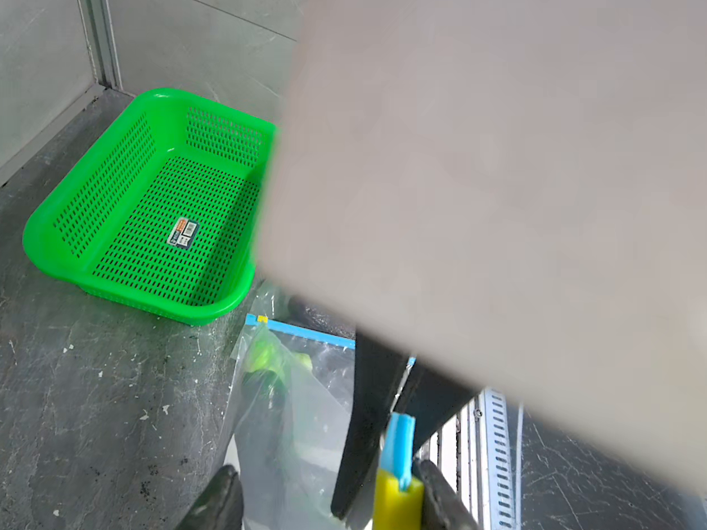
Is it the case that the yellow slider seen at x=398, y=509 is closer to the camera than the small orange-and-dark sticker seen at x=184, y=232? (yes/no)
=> yes
